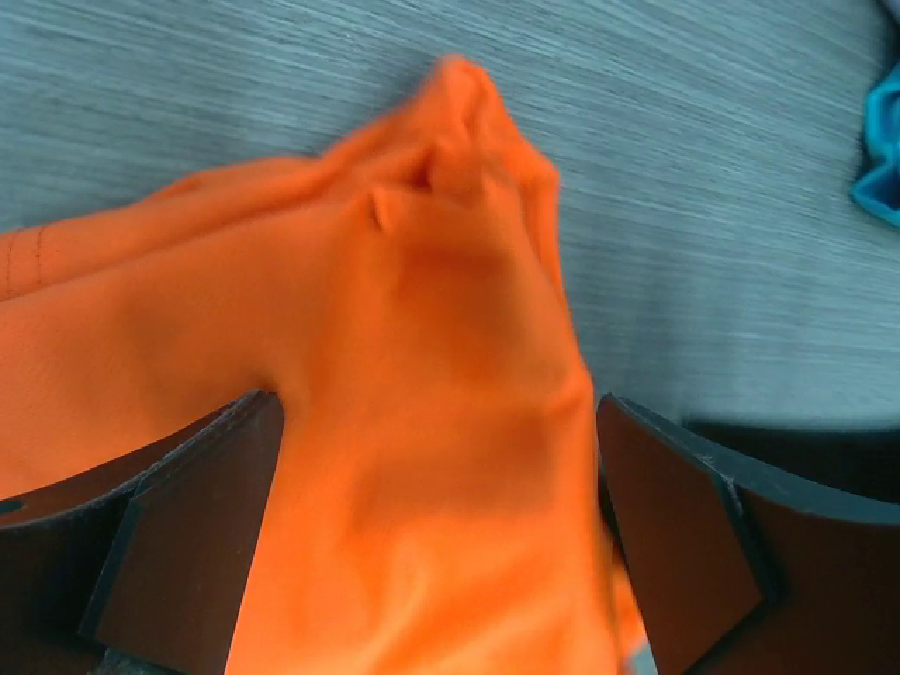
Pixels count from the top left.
> what's the forward distance to the orange t-shirt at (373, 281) from the fingertips along the approach axis
[centimeters]
4.4 centimeters.
> Find the left/right offset of the orange t-shirt relative to the tips of the gripper. [centimeters]
Left by 2.1 centimeters.
